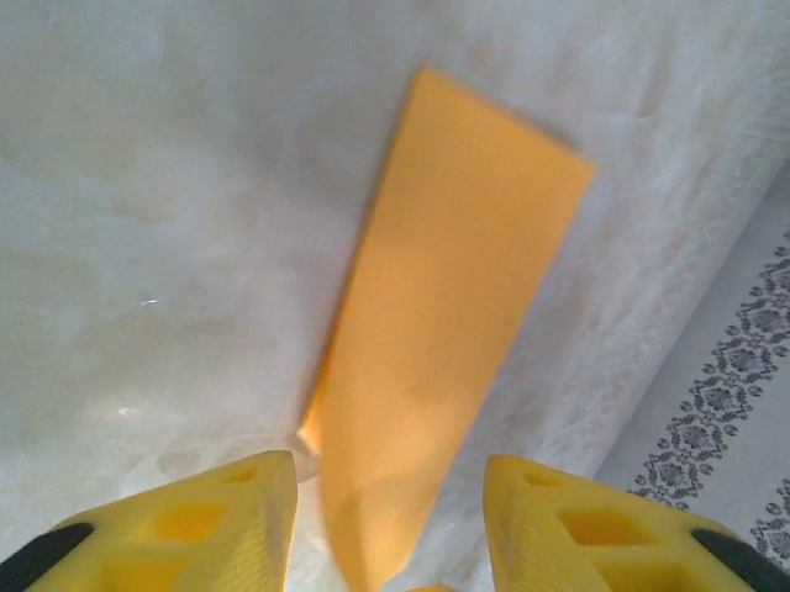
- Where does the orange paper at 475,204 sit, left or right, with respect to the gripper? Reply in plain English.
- In this image, the orange paper at 475,204 sits on the gripper's right.
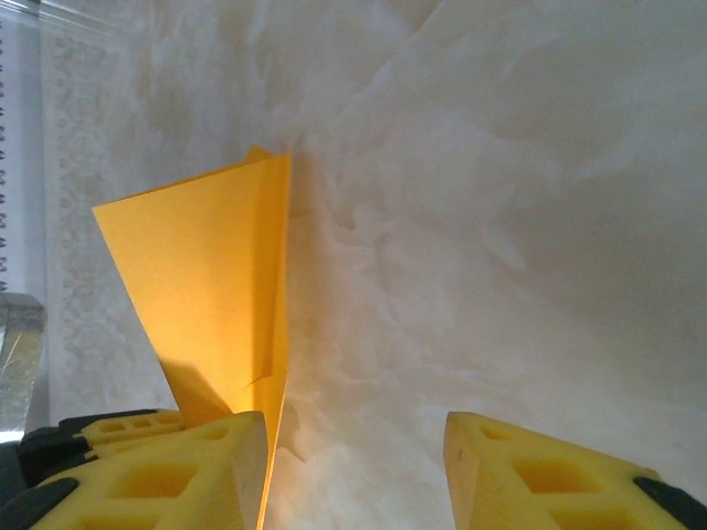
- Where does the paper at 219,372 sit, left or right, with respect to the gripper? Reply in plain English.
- In this image, the paper at 219,372 sits on the gripper's left.
